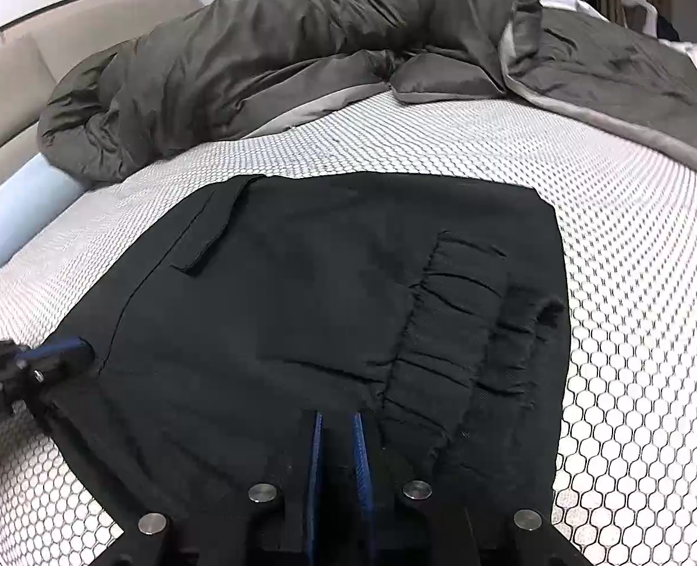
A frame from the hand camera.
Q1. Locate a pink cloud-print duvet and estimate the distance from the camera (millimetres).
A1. I can't spot any pink cloud-print duvet.

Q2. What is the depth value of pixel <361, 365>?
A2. 133 mm.

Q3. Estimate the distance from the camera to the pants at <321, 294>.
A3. 165 mm.

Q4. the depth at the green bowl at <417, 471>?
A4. I can't spot any green bowl.

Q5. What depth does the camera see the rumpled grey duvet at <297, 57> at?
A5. 569 mm.

